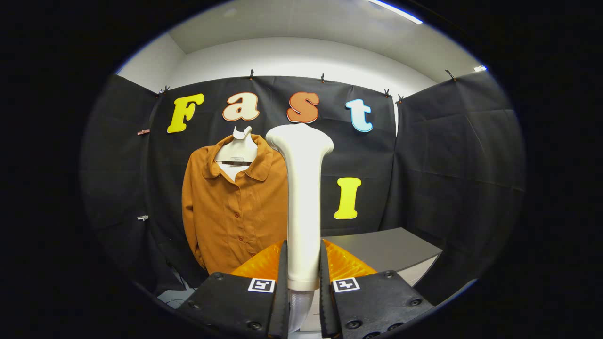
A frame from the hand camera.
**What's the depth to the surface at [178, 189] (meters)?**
0.74 m

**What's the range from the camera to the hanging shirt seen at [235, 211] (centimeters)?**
44 cm

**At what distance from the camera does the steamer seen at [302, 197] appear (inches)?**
5 in

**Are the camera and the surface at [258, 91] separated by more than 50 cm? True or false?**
true

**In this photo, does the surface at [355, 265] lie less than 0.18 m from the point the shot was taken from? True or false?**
true

